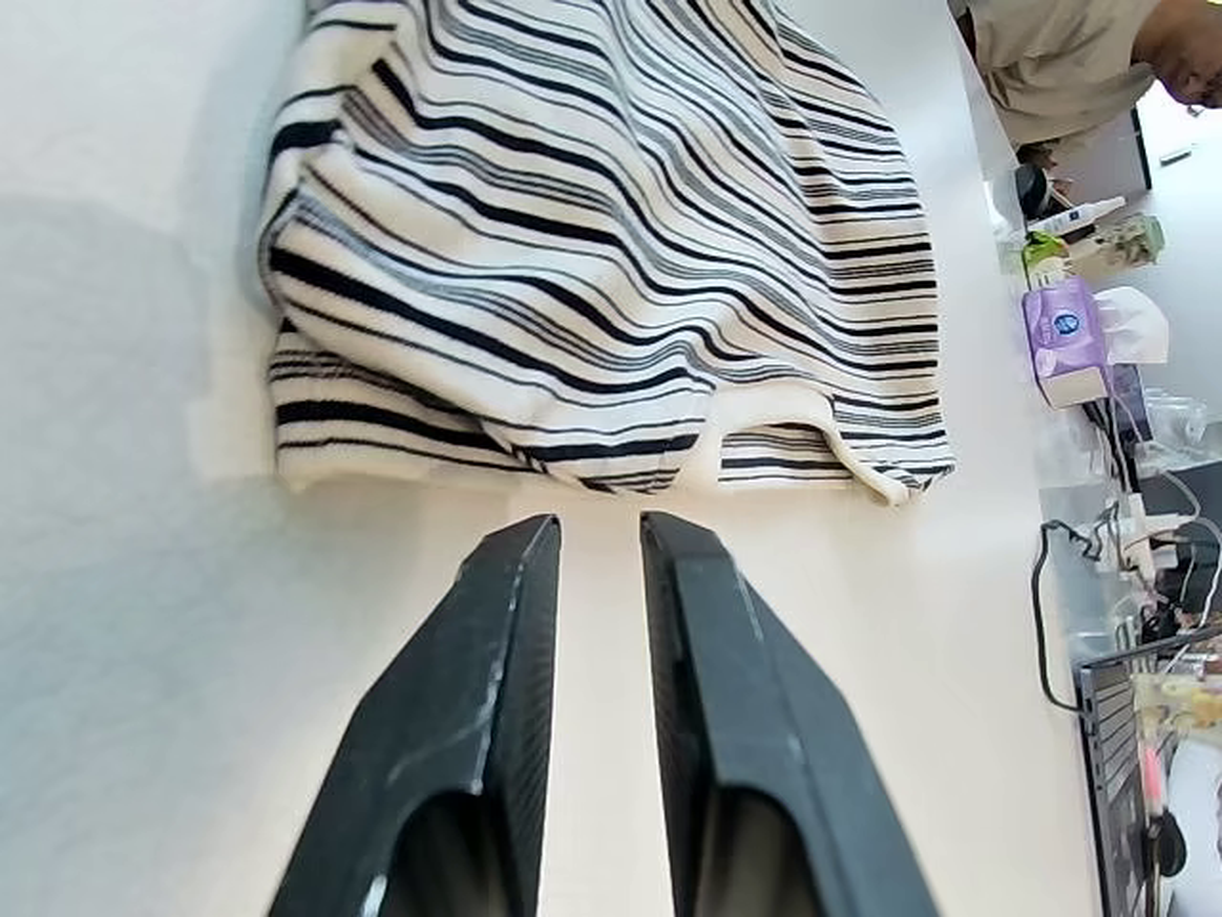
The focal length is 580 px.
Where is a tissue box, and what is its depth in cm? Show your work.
Location: (1066, 342)
Endpoints: (1053, 285), (1080, 403)
Size in pixels = sqrt((1080 - 1053)^2 + (403 - 285)^2) = 121 px
Actual size: about 14.2 cm
Distance = focal length * actual size / size in pixels = 580 * 14.2 / 121 = 68.1 cm
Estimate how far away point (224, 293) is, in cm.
10.2
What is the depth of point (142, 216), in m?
0.094
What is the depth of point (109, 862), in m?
0.080
